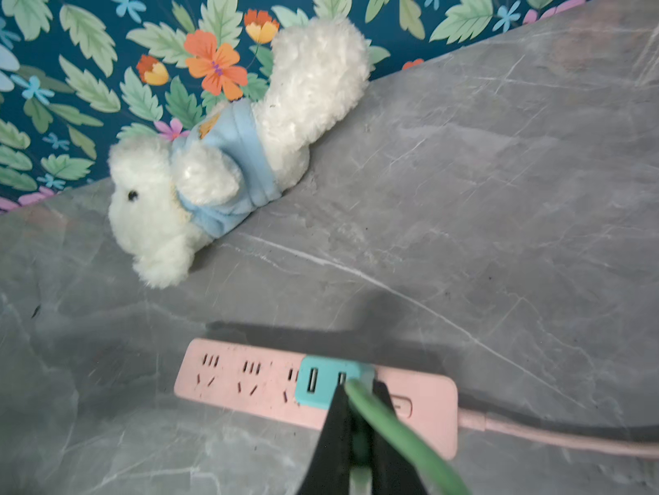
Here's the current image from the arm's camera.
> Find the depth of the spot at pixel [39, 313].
In camera coordinates, the spot at pixel [39, 313] has a depth of 15.6 inches.
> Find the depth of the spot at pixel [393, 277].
In camera coordinates, the spot at pixel [393, 277] has a depth of 9.8 inches.
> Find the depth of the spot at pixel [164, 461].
In camera coordinates, the spot at pixel [164, 461] has a depth of 10.1 inches.
